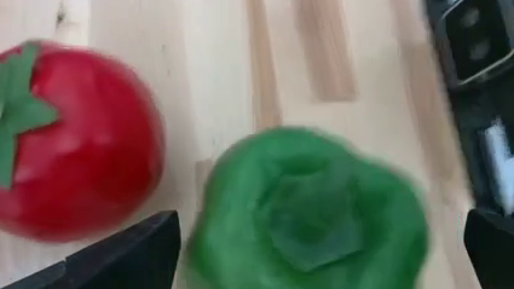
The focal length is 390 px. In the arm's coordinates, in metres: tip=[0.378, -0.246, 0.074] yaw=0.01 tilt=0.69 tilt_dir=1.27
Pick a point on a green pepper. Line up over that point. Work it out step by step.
Green pepper: at (307, 242)
Going straight down, the gripper lands at: (307, 237)
Error right in the image ~ 0.000 m
Error up in the image ~ -0.001 m
Image right, in the arm's axes = (cos(yaw), sin(yaw)) = (cos(0.01), sin(0.01)) = (1.000, 0.010)
Image up, in the arm's axes = (-sin(yaw), cos(yaw)) = (-0.010, 1.000)
Move = error right * image right + error up * image up = 0.000 * (1.000, 0.010) + (-0.001) * (-0.010, 1.000) = (0.000, -0.001) m
Target = tip + move = (0.378, -0.246) + (0.000, -0.001) = (0.378, -0.247) m
Distance to move = sqrt(0.000**2 + (-0.001)**2) = 0.001 m
Already lined up (within 0.02 m)? 0.001 < 0.02, so yes
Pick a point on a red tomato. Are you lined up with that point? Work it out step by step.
Red tomato: at (48, 139)
Going straight down, the gripper lands at: (307, 237)
Error right in the image ~ -0.078 m
Error up in the image ~ 0.026 m
Image right, in the arm's axes = (cos(yaw), sin(yaw)) = (cos(0.01), sin(0.01)) = (1.000, 0.010)
Image up, in the arm's axes = (-sin(yaw), cos(yaw)) = (-0.010, 1.000)
Move = error right * image right + error up * image up = -0.078 * (1.000, 0.010) + 0.026 * (-0.010, 1.000) = (-0.078, 0.025) m
Target = tip + move = (0.378, -0.246) + (-0.078, 0.025) = (0.300, -0.221) m
Distance to move = sqrt((-0.078)**2 + 0.025**2) = 0.082 m
Lined up (within 0.02 m)? 0.082 >= 0.02, so no
